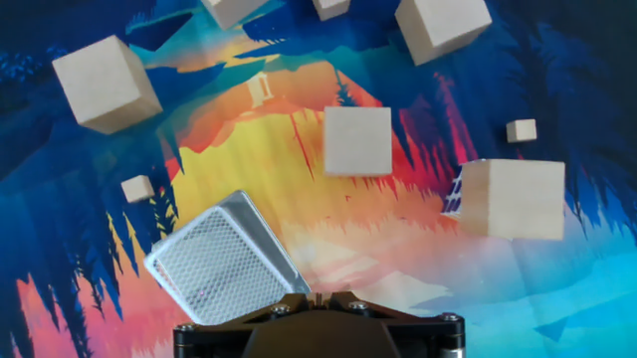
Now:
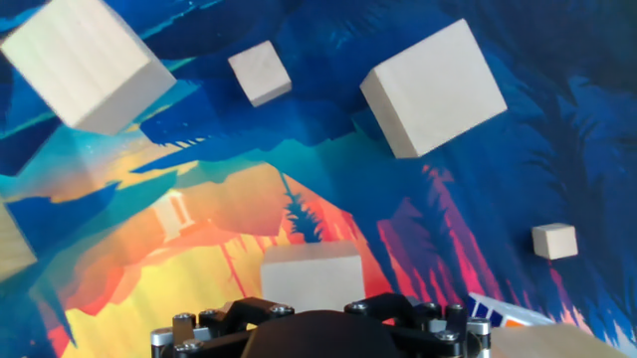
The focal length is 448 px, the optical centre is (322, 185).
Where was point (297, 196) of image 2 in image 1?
[345, 85]
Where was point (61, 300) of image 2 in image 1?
[177, 140]
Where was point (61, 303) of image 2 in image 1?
[176, 142]
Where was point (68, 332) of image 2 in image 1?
[179, 163]
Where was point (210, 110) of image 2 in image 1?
[291, 21]
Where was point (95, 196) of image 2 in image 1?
[207, 70]
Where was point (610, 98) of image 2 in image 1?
[565, 40]
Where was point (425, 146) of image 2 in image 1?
[438, 41]
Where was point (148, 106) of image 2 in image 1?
[250, 13]
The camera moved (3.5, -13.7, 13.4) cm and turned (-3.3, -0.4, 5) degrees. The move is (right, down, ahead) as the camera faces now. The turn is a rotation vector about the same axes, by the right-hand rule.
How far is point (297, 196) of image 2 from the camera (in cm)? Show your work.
Same point in image 1: (345, 85)
Lens distortion: small
Corrected for the turn = (345, 85) rotated by (3.3, 0.4, -5) degrees = (338, 56)
Shift in y = 56 - 196 = -140 px
Pixels from centre = 56 - 185 = -129 px
Depth = (focal length · move down - pixels from centre · move ahead) / shift = (448 · (-13.7) - (-129) · 13.4) / (-140) = (-6137.6 - (-1728.6)) / (-140) = -4409 / (-140) = 31.5 cm
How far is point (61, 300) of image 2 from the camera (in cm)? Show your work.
Same point in image 1: (177, 140)
Lens distortion: small
Corrected for the turn = (177, 140) rotated by (3.3, 0.4, -5) degrees = (175, 127)
Shift in y = 127 - 300 = -173 px
Pixels from centre = 127 - 185 = -58 px
Depth = (focal length · move down - pixels from centre · move ahead) / shift = (448 · (-13.7) - (-58) · 13.4) / (-173) = (-6137.6 - (-777.2)) / (-173) = -5360.4 / (-173) = 31.0 cm
